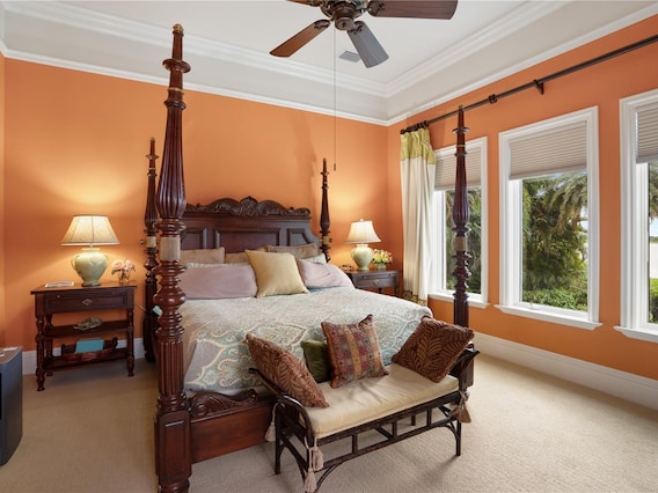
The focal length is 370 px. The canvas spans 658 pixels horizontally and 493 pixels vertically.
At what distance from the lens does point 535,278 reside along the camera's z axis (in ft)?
12.3

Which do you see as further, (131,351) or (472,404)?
(131,351)

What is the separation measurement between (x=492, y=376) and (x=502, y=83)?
9.67 ft

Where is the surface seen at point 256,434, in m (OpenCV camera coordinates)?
(-0.40, 1.04, 2.04)

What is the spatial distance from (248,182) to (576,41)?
352cm

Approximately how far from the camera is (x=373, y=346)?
2271mm

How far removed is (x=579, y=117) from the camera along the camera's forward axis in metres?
3.18

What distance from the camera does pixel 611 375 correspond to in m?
2.99

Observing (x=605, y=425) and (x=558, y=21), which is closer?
(x=605, y=425)

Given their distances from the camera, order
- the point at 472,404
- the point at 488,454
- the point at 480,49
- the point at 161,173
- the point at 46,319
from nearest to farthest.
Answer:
the point at 161,173
the point at 488,454
the point at 472,404
the point at 46,319
the point at 480,49

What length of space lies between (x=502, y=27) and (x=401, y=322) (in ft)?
10.3

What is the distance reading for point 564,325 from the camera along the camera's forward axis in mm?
3333

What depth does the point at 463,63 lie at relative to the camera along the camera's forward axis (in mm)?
4196

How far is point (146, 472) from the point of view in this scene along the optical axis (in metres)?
2.05

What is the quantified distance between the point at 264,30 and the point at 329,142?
5.25 ft

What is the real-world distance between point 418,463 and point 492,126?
11.0ft

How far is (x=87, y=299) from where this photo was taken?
3.31 metres

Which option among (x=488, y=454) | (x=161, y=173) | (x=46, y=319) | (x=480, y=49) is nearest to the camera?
(x=161, y=173)

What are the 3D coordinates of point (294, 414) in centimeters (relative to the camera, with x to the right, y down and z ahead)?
(-17, 85, 187)

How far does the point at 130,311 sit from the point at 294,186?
2.38m

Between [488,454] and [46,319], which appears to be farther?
[46,319]

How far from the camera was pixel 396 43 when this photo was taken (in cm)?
404

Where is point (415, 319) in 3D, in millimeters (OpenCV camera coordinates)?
(641, 546, 2742)
